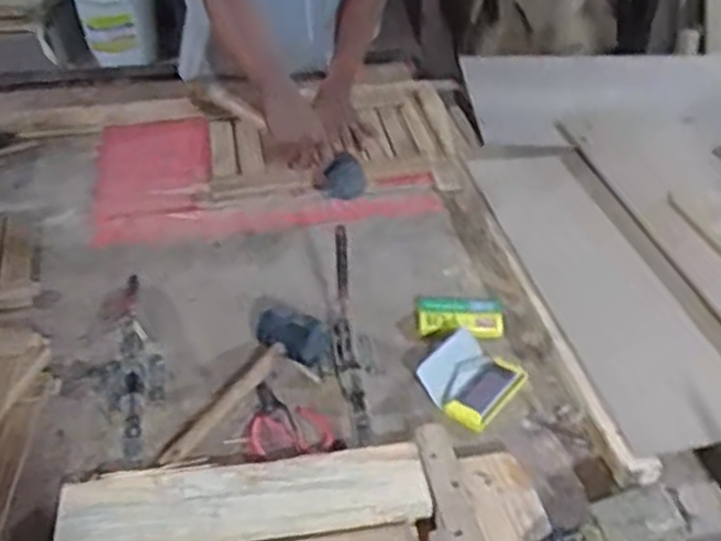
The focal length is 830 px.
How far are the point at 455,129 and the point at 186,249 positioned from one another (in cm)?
64.3

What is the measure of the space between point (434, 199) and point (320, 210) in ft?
0.78

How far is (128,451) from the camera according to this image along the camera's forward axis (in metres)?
1.02

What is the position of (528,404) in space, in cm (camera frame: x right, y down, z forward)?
(21.9, 17.5, 110.4)

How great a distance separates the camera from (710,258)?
4.106 feet

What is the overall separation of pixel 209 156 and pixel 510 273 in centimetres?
62.8

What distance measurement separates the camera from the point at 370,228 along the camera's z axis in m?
1.40

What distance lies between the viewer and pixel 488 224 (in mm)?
1370

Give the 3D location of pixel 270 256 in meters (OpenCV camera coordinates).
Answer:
(-0.144, -0.022, 1.332)

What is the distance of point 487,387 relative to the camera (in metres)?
1.12

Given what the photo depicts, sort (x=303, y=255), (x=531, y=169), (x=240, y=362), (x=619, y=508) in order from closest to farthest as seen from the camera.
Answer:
(x=619, y=508) → (x=240, y=362) → (x=303, y=255) → (x=531, y=169)

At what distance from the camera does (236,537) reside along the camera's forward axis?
924 mm

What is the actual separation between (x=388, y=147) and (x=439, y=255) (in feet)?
0.92

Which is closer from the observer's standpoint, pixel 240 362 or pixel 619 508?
pixel 619 508

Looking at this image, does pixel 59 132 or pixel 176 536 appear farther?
pixel 59 132

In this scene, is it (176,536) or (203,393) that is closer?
(176,536)

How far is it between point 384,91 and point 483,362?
719mm

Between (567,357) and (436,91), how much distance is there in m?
0.83

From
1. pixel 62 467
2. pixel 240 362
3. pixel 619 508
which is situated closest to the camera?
pixel 619 508

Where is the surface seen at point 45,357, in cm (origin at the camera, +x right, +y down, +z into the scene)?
(-43.1, 12.0, 112.0)

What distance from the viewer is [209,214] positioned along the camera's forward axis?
4.644 feet

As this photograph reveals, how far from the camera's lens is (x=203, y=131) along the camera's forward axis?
1548 mm

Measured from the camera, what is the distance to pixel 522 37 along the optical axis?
278.7 centimetres
